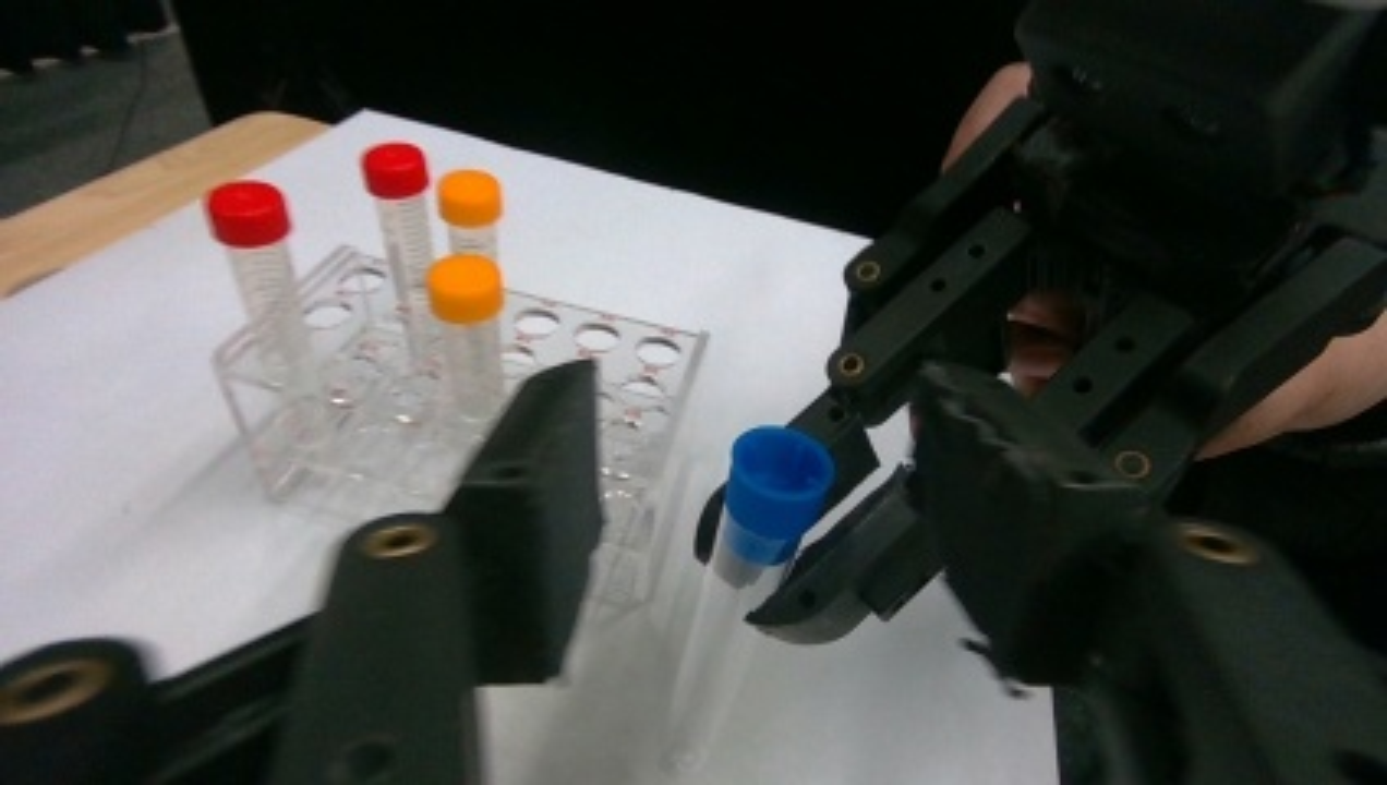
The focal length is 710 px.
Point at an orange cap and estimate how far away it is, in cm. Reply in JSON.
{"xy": [466, 276], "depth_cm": 19.7}
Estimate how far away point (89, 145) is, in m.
1.587
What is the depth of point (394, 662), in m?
0.055
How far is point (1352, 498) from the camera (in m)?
0.245
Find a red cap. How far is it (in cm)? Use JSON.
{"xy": [246, 214], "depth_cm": 19.9}
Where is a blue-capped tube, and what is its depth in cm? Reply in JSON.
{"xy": [783, 466], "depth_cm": 11.4}
